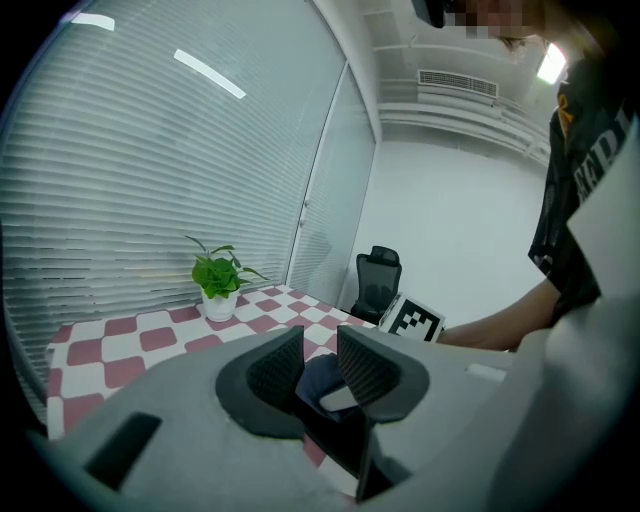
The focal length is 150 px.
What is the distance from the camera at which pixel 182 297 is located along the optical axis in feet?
1.176

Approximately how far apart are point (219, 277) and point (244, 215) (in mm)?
265

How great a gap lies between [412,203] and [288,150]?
159.8cm

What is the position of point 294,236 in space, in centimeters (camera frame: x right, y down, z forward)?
(-13.1, -9.4, 77.4)

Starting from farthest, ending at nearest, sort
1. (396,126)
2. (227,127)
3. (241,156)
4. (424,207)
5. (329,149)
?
1. (396,126)
2. (424,207)
3. (329,149)
4. (241,156)
5. (227,127)

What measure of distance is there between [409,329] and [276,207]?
0.637 meters

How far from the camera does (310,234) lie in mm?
906

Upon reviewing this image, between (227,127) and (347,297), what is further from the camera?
(347,297)

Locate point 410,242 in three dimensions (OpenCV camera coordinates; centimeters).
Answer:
(104.4, -13.8, 158.2)

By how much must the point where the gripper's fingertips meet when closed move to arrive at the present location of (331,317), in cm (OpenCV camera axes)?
(3.6, 18.1, 42.4)

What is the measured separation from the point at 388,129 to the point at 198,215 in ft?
8.348

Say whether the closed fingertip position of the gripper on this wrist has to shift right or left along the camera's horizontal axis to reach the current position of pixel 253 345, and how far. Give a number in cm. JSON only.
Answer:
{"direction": "left", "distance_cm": 4.7}

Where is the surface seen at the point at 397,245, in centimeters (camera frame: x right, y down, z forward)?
(89.9, -10.4, 163.0)

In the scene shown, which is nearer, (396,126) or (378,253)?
(378,253)

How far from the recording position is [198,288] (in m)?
0.399

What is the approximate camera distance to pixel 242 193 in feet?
1.555

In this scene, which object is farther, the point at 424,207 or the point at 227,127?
the point at 424,207

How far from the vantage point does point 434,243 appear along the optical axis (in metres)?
1.489

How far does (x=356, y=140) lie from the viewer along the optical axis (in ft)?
3.767

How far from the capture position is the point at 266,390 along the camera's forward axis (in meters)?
0.063

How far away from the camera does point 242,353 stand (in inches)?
2.62

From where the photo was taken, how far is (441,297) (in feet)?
4.709

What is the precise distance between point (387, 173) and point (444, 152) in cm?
91.9

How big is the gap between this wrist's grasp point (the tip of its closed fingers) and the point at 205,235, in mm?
480

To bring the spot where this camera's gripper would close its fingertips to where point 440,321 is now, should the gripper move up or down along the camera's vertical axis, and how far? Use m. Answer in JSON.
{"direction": "down", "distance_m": 0.028}

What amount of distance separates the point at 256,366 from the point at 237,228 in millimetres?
532

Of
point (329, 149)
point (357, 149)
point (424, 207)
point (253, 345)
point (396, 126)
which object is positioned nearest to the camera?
point (253, 345)
